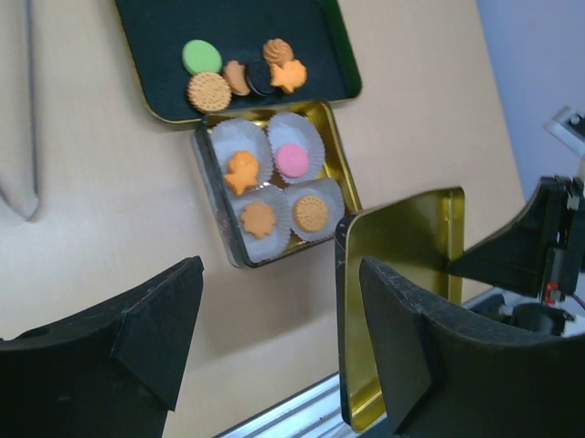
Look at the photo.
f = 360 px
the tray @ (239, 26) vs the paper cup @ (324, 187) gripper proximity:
The paper cup.
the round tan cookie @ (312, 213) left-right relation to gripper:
Right.
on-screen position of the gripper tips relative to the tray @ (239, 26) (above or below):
Below.
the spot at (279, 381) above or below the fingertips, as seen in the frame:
Below.
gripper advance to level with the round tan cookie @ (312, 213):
0.218 metres.
